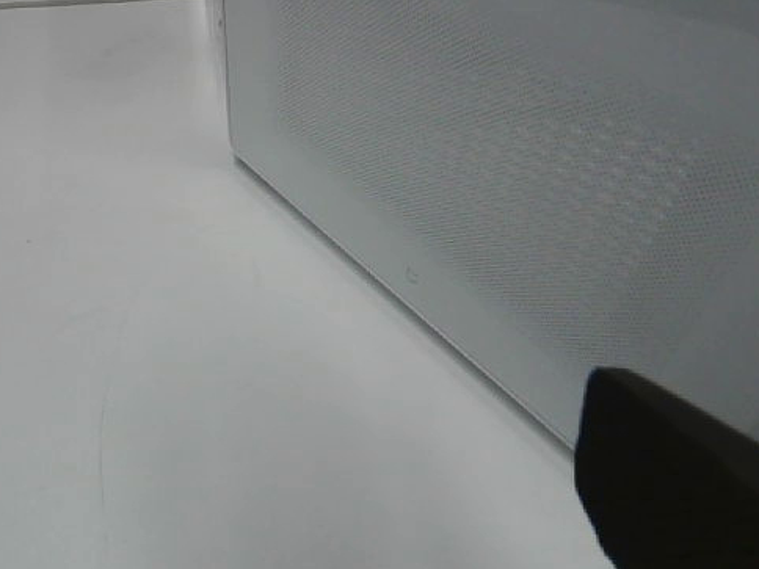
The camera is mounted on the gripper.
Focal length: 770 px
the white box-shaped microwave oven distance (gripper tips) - 23.6 cm
